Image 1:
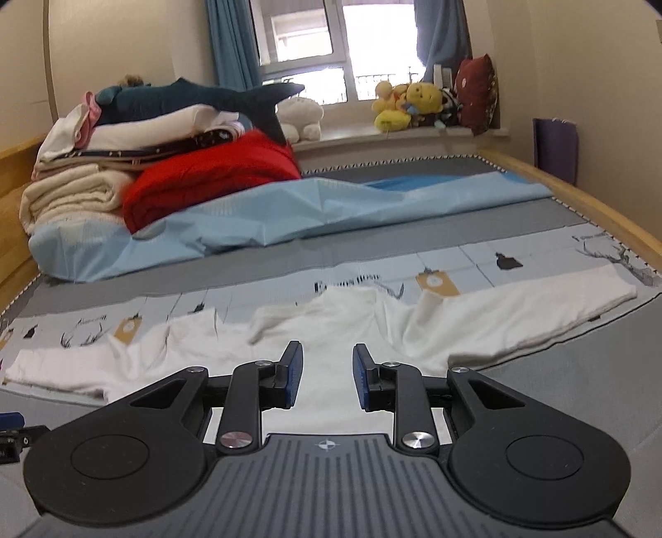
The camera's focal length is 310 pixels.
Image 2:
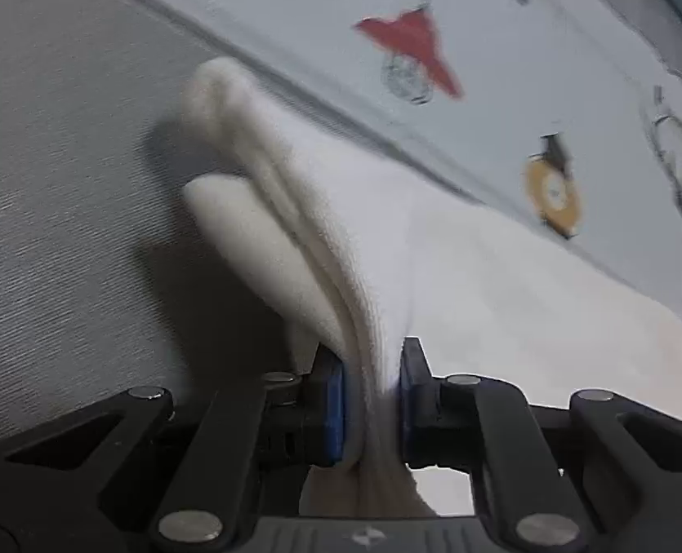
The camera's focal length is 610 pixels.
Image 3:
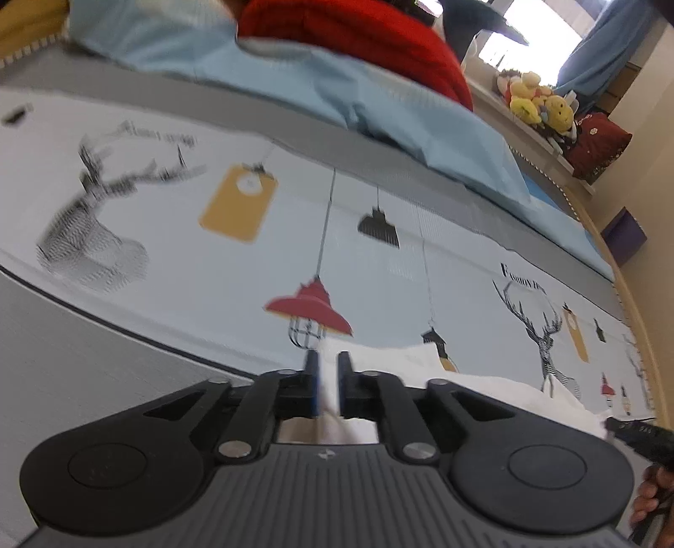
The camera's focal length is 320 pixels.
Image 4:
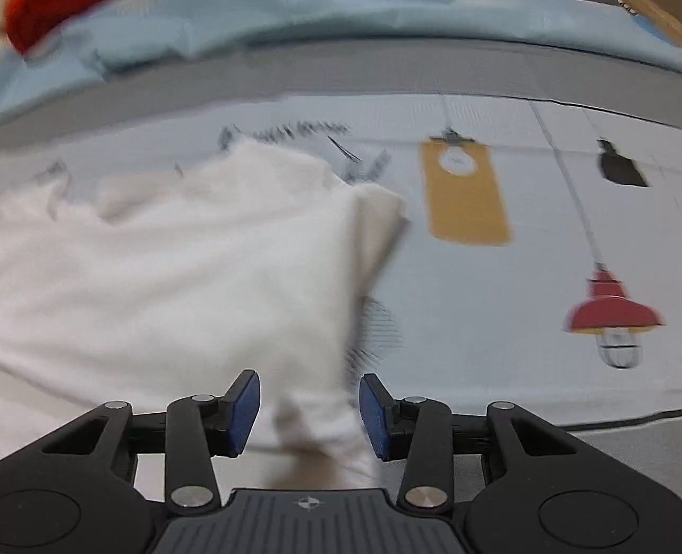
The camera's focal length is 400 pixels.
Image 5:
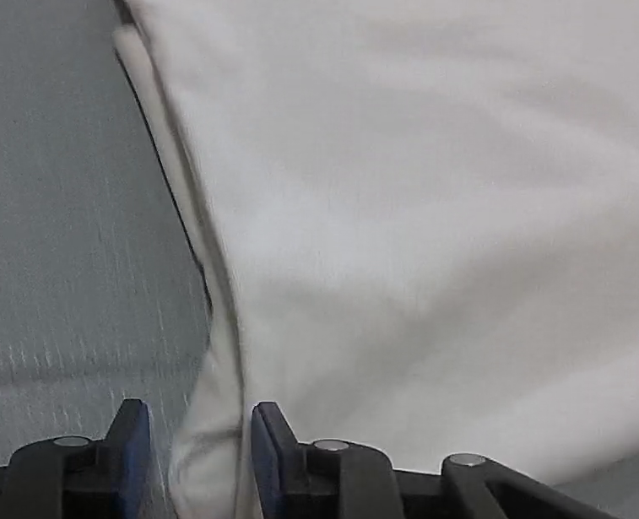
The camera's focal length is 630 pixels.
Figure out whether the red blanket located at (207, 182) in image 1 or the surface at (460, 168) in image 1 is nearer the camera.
The red blanket located at (207, 182) in image 1, by the look of it.

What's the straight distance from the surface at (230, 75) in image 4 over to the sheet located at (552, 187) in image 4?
About 0.391 m, straight-line.

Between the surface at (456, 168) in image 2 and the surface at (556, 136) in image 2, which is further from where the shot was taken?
The surface at (556, 136) in image 2 sits farther back.

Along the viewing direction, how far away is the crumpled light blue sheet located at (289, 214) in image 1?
Around 0.773 m.

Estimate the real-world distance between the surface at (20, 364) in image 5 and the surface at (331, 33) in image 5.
They're about 0.164 m apart.

